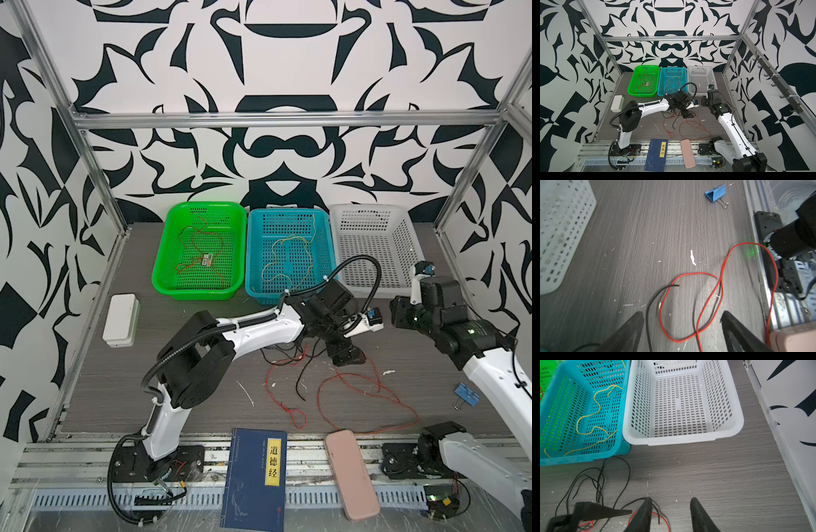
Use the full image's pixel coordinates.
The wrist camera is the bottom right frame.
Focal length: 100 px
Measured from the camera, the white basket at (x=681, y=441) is 8 in away.
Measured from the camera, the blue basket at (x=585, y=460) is 8 in away.
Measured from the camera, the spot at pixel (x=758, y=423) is 12 in away.
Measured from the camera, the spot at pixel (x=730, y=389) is 8 in away.
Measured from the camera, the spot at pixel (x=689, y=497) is 10 in away.
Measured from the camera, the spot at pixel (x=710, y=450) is 11 in away.
